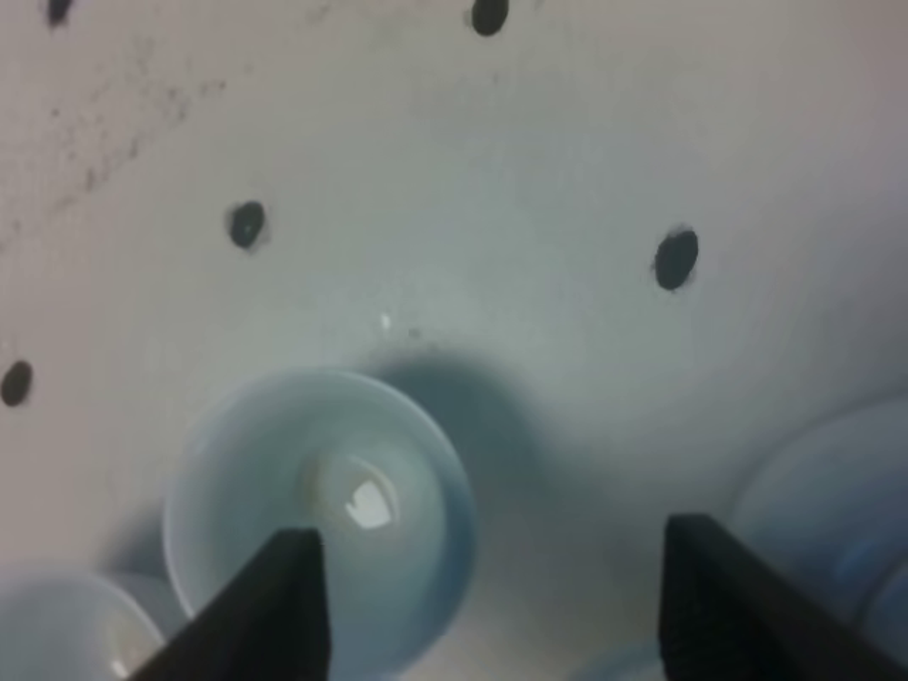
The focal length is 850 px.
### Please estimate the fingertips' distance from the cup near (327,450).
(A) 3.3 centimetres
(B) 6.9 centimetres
B

